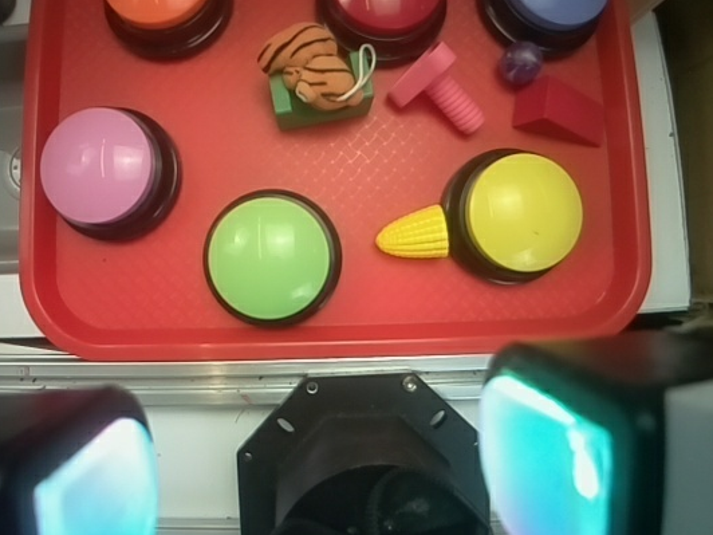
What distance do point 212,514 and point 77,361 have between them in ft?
0.44

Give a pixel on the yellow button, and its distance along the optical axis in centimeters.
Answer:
(523, 212), 26.4 centimeters

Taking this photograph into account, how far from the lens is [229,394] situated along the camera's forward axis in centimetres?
28.0

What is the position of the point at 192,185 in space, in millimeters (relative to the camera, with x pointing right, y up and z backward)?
(-107, 54, -282)

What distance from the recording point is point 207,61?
0.930 feet

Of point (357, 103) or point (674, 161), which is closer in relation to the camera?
point (357, 103)

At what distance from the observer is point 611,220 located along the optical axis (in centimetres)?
31.2

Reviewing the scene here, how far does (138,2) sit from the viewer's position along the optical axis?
24.8 cm

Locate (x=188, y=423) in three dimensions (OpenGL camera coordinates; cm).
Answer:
(-10.9, -10.2, -28.2)

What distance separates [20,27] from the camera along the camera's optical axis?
0.27 meters

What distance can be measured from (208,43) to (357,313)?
20.5cm

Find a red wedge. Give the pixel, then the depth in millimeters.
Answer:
(559, 111), 289 millimeters

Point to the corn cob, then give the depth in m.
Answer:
(416,235), 0.271 m

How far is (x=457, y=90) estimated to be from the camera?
27.6 centimetres

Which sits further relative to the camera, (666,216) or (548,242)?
(666,216)

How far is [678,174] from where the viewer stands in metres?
0.32

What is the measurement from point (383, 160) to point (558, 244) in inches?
4.70

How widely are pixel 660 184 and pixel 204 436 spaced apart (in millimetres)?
365

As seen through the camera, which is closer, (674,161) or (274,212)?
(274,212)

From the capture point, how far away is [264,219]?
25.4cm
